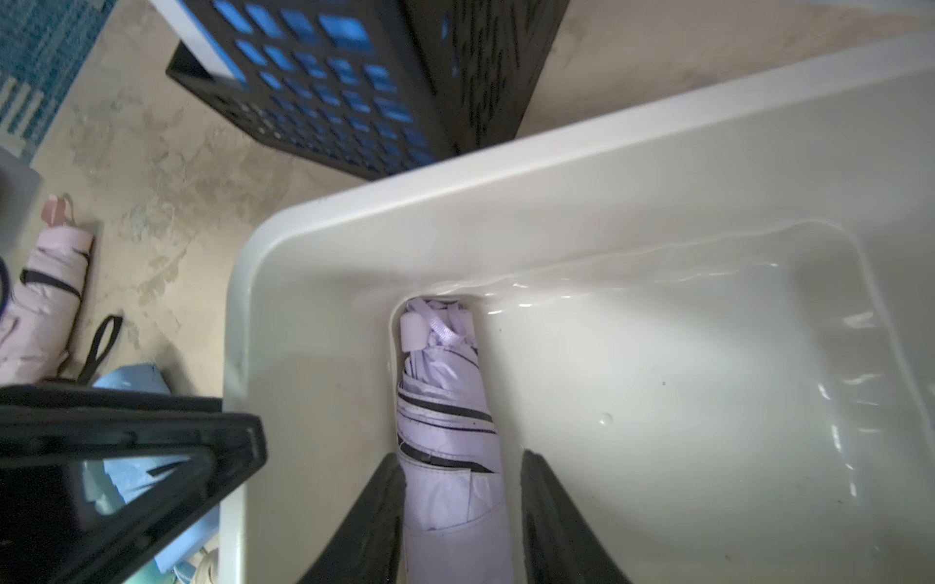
lateral correction for the lavender umbrella located at [446, 396]: left by 11 millimeters
sensor-to-lavender umbrella located at [446, 396] distance: 196 millimeters
